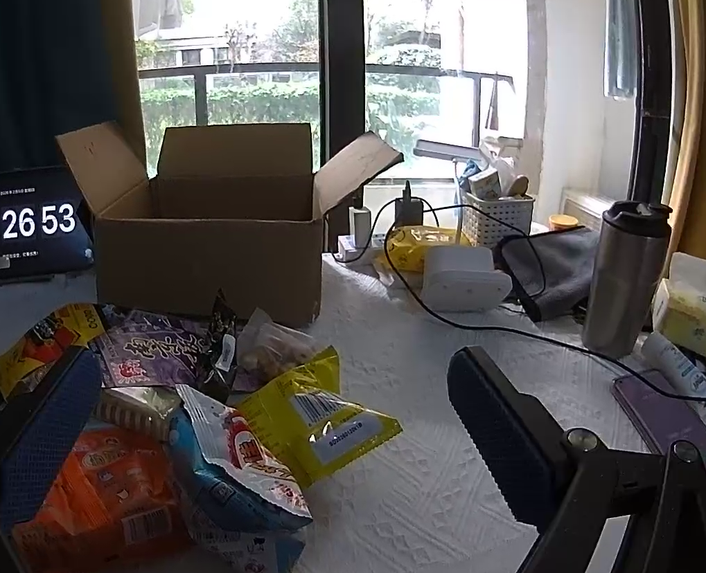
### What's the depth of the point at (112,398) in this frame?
Around 26.5 cm.

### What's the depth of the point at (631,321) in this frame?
Around 40.5 cm.

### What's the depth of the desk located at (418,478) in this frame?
Around 31.0 cm.

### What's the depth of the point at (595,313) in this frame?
Around 43.5 cm.

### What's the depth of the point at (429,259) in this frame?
Around 52.3 cm.

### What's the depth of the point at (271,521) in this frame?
Around 17.9 cm.

